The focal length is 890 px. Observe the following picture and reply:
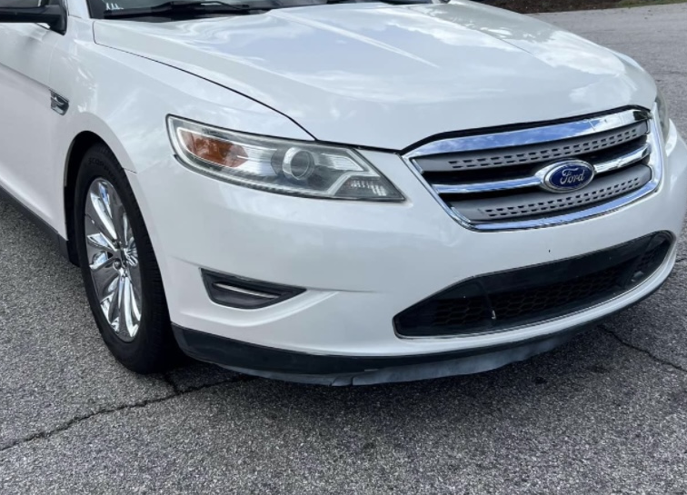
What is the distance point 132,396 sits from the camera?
3109 mm

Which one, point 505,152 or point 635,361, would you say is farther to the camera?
point 635,361

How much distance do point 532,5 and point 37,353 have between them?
2378 centimetres

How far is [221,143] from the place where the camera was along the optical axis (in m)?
2.60

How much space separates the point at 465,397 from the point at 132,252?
4.09 ft

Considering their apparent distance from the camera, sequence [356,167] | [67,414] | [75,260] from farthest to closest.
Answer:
[75,260], [67,414], [356,167]

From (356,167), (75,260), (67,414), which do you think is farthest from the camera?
(75,260)

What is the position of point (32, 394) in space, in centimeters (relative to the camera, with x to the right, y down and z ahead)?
(-110, 52, 313)

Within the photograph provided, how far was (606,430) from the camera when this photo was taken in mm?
2862

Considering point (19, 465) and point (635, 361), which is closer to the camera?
point (19, 465)

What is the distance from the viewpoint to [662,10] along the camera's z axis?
2066cm

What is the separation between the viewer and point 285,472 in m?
2.67

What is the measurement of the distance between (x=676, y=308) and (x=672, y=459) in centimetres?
119

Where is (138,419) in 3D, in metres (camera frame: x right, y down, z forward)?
(-0.68, 0.57, 2.96)

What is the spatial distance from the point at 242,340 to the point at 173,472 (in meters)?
0.45

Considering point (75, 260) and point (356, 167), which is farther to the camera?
point (75, 260)

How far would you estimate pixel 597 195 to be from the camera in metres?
2.83

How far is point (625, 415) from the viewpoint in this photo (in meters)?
2.94

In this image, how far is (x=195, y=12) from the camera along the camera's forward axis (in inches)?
139

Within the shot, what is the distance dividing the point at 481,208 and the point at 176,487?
120 centimetres

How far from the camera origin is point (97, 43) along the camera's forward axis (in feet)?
10.6

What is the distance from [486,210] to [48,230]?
2.04 meters

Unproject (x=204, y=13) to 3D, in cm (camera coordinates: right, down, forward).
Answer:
(-56, -94, 352)
